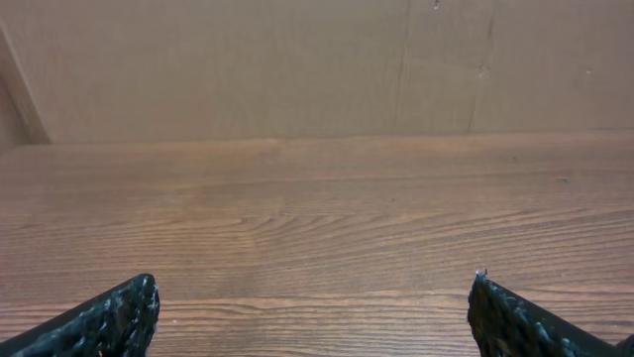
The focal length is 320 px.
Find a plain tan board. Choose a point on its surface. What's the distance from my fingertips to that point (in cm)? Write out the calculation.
Where the fingertips would meet: pixel (315, 292), depth ≈ 9.5 cm
Plain tan board: pixel (151, 70), depth ≈ 56.4 cm
Forward = object depth − fingertip depth = 56.4 − 9.5 = 46.9 cm
Right of the fingertips ≈ -29.5 cm
Down from the fingertips ≈ -22.4 cm
Total distance = √(forward² + right² + down²) = √(46.9² + (-29.5)² + (-22.4)²) = 59.8 cm
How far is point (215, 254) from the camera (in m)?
0.351
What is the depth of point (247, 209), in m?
0.421
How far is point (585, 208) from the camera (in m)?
0.406
